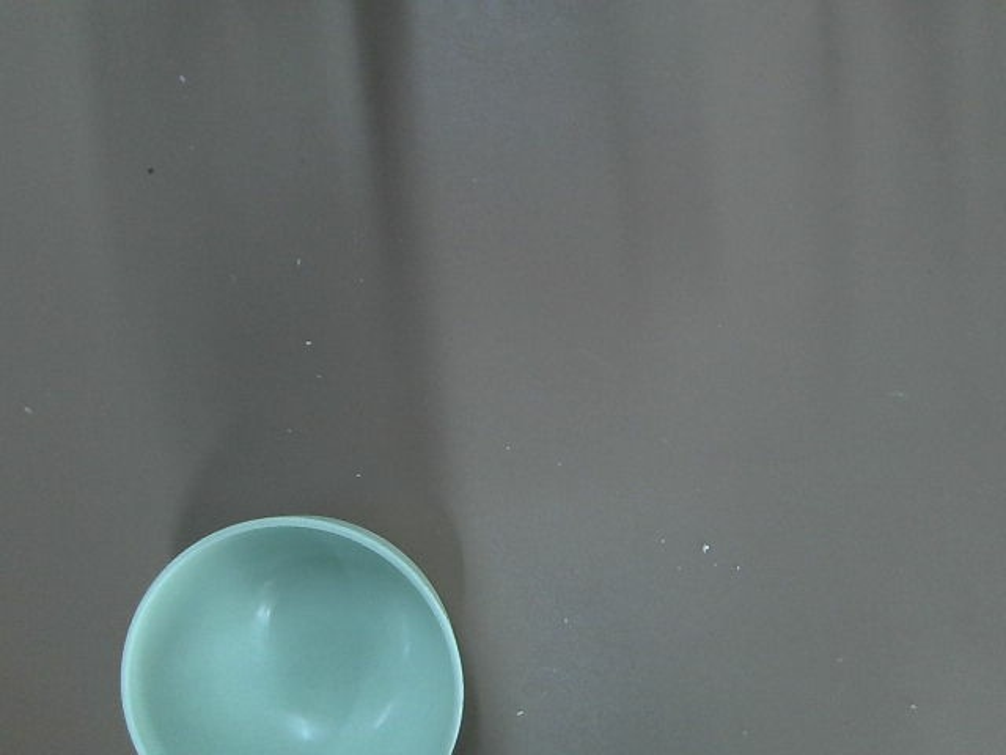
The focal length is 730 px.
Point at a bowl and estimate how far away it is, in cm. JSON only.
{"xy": [291, 636], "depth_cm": 33.7}
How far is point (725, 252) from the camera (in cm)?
32.0
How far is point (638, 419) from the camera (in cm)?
32.6
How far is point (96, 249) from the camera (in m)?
0.33
